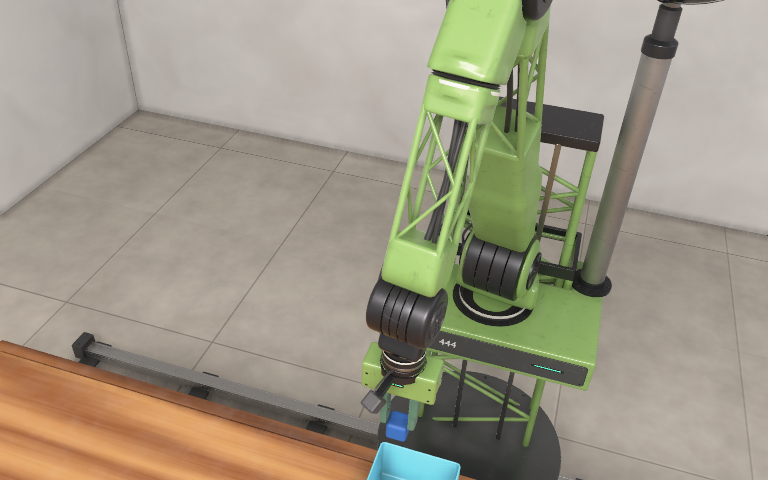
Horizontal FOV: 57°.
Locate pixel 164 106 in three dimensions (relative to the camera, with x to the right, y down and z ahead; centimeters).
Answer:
(-116.5, -70.8, 375.5)

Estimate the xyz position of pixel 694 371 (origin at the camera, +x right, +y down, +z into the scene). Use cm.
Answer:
(108.9, 46.1, 248.0)

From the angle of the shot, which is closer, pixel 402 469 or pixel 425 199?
pixel 402 469

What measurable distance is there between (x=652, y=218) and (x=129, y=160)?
2471 millimetres

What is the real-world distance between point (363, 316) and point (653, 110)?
1559mm

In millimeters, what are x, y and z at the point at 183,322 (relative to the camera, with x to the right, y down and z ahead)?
(-729, 300, 2571)

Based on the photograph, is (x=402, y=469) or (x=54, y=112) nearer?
(x=402, y=469)

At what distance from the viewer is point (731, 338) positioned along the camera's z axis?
2.617 metres

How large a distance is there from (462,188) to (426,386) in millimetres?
698

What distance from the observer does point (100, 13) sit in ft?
11.027

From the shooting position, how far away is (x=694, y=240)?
10.124 ft

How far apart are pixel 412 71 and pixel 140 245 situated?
1406mm

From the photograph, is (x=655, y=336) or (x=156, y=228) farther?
(x=156, y=228)

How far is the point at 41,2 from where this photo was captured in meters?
2.990

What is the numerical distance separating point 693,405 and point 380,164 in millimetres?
1789

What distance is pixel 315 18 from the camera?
319.2cm

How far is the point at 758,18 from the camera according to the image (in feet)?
8.666

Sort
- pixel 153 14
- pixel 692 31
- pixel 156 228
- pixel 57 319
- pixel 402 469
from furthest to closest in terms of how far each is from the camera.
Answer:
pixel 153 14, pixel 156 228, pixel 692 31, pixel 57 319, pixel 402 469

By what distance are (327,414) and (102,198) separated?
160.7 cm

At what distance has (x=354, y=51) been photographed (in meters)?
3.228

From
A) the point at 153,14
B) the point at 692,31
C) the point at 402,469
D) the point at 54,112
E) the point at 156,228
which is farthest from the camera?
the point at 153,14

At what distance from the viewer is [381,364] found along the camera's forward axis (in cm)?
101.4

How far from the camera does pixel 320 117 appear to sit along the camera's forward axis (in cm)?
349.3
